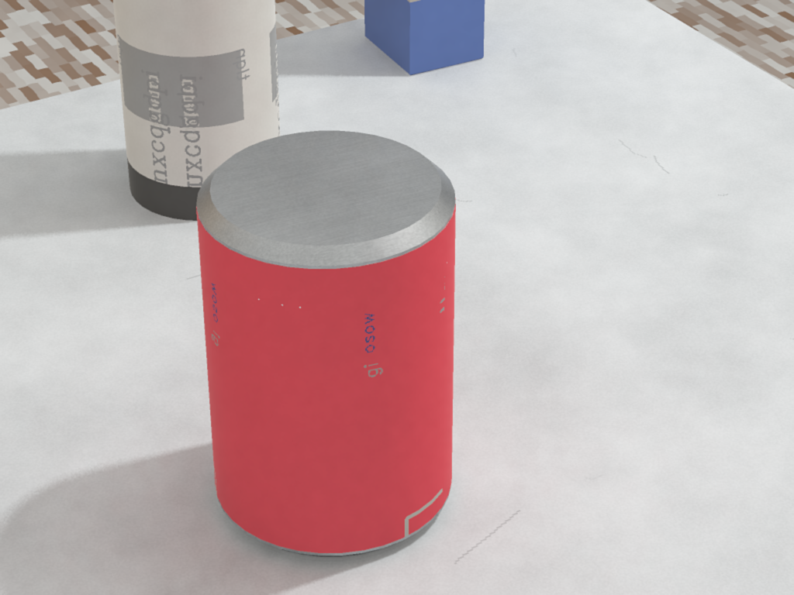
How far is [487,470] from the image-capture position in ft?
2.088

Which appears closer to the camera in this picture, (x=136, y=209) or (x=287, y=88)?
(x=136, y=209)

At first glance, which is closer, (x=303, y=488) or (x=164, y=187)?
(x=303, y=488)

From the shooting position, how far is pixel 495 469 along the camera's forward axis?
2.089 feet

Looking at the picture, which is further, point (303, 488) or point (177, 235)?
point (177, 235)

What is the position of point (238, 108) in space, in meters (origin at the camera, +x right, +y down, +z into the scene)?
(-0.059, -0.071, 0.747)

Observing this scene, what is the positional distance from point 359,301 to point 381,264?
0.012m

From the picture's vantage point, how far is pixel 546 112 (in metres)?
0.842

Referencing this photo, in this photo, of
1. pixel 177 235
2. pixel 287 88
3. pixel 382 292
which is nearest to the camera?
pixel 382 292

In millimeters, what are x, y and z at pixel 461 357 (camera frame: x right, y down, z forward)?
(22, 21, 690)

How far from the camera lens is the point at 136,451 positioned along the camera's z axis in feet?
2.118

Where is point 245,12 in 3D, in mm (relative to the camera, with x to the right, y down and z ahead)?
(-55, -104, 729)

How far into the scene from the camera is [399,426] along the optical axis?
1.894 feet

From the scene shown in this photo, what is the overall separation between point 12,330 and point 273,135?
132mm

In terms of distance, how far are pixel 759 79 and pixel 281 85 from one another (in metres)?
0.207

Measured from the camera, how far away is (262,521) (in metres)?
0.596

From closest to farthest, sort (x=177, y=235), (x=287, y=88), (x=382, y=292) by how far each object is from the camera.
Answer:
(x=382, y=292), (x=177, y=235), (x=287, y=88)

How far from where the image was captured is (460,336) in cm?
70.0

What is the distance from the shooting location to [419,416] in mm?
581

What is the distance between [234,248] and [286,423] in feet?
0.185

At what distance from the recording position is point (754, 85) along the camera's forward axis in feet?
2.828

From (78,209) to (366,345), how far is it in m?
0.252

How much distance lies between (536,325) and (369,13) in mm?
238
